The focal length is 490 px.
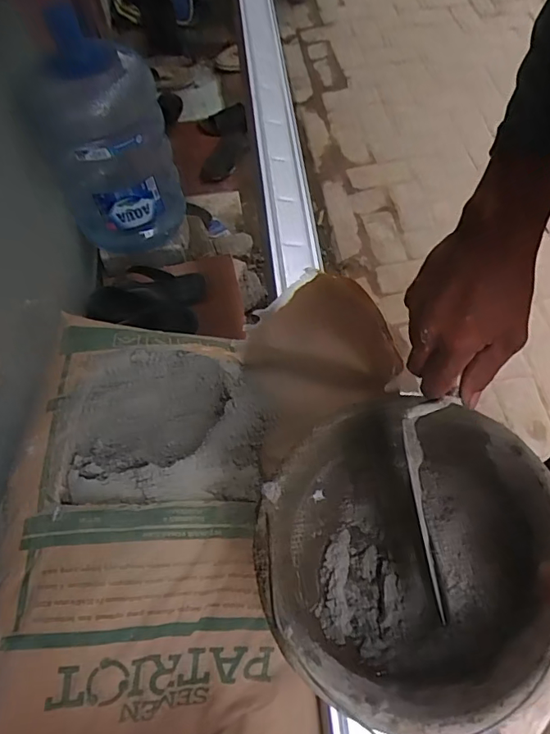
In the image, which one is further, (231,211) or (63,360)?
(231,211)

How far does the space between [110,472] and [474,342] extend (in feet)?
1.296

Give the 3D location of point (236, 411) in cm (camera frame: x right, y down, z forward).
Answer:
(-4.6, 5.3, 58.6)

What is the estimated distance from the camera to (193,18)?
201.6cm

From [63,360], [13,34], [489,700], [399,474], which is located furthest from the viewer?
[13,34]

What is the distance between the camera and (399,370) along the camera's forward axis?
471mm

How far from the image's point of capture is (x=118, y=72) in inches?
36.15

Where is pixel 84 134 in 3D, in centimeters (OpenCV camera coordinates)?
(-40.0, -48.8, 105.7)

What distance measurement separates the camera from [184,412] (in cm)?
64.5

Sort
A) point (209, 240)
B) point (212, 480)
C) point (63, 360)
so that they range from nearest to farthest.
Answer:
point (212, 480), point (63, 360), point (209, 240)

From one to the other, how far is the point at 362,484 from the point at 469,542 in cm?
10.6

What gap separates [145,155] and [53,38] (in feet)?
0.781

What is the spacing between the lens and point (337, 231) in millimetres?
1409

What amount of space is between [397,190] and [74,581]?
1.351 metres

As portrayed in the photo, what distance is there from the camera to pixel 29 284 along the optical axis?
1.698 m

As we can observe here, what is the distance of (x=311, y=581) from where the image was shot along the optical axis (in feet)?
1.418

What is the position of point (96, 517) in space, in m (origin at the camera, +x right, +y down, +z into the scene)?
(-0.184, 0.155, 0.510)

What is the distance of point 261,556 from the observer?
0.400 meters

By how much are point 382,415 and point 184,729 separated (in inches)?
14.23

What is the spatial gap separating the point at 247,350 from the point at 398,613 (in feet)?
1.204

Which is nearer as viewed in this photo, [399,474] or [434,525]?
[434,525]

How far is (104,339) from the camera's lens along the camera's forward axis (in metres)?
0.663

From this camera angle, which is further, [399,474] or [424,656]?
[399,474]
